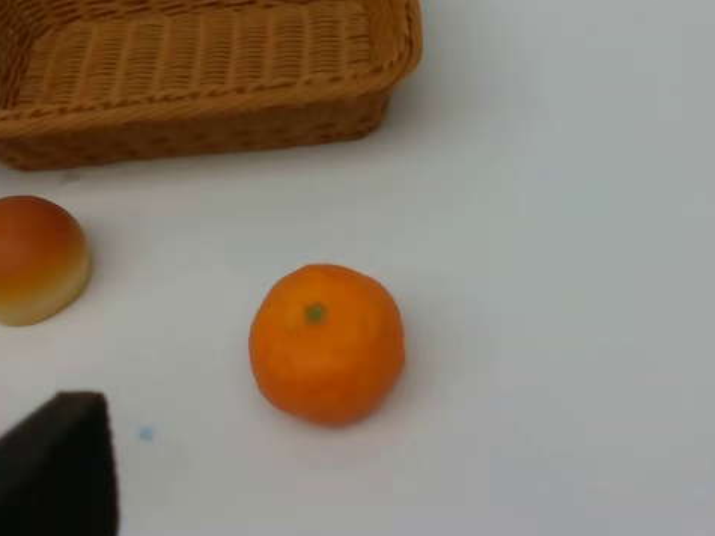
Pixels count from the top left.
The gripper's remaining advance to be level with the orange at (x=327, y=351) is 24 cm.
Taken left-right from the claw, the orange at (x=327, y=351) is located 3 cm left.
